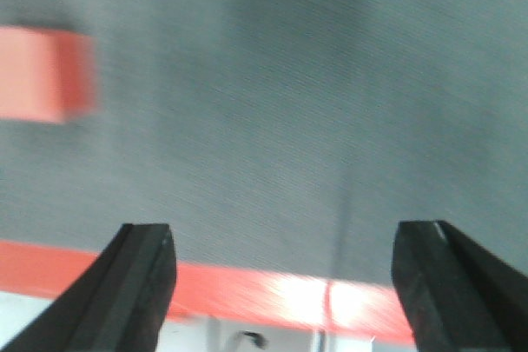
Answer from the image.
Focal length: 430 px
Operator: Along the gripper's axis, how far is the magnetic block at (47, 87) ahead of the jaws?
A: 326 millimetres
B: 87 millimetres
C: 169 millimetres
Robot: B: 87 millimetres
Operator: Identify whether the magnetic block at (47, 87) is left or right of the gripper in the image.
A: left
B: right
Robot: A: left
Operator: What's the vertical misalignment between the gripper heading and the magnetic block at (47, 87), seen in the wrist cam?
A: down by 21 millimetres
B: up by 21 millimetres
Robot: B: up by 21 millimetres
